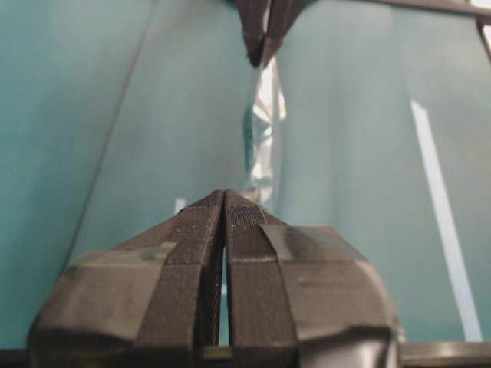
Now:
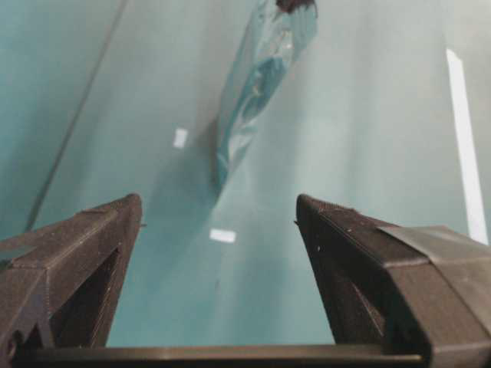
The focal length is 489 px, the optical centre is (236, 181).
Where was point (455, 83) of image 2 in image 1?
[421, 130]
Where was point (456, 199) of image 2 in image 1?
[432, 233]
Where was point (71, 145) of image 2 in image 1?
[86, 221]
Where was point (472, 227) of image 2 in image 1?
[449, 257]
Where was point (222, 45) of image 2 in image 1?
[210, 121]
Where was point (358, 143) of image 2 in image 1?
[338, 193]
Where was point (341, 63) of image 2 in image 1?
[316, 125]
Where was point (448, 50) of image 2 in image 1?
[412, 102]
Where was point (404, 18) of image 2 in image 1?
[370, 79]
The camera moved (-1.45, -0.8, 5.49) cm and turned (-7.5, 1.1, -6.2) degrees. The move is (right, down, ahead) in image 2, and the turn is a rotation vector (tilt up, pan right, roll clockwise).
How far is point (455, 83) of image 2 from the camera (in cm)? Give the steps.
Match in image 1: (421, 130)
Lens distortion: small
Without the rotation = (421, 130) rotated by (7.5, -1.1, 6.2) degrees = (422, 85)
Disparity in x = 422 − 455 = -33 px
Pixels from centre = 422 − 236 = 186 px
Depth = (focal length × move right − pixels from centre × move ahead) / disparity = (489 × (-1.45) − 186 × 5.49) / (-33) = (-709.05 − 1021.14) / (-33) = -1730.19 / (-33) = 52.4 cm
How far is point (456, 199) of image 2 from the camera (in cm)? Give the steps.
Match in image 1: (432, 233)
Lens distortion: small
Without the rotation = (432, 233) rotated by (7.5, -1.1, 6.2) degrees = (416, 189)
Disparity in x = 416 − 456 = -40 px
Pixels from centre = 416 − 236 = 180 px
Depth = (focal length × move right − pixels from centre × move ahead) / disparity = (489 × (-1.45) − 180 × 5.49) / (-40) = (-709.05 − 988.2) / (-40) = -1697.25 / (-40) = 42.4 cm
